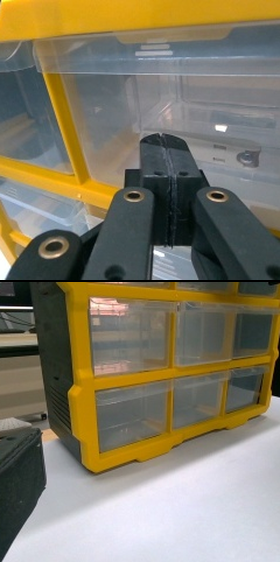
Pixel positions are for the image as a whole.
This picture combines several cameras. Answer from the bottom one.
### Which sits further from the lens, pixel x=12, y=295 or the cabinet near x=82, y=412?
pixel x=12, y=295

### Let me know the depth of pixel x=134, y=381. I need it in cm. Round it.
31 cm

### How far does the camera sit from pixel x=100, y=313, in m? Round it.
0.26 m

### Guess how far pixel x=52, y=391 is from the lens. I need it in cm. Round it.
35 cm

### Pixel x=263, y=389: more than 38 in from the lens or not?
nope

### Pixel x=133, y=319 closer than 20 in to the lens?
yep

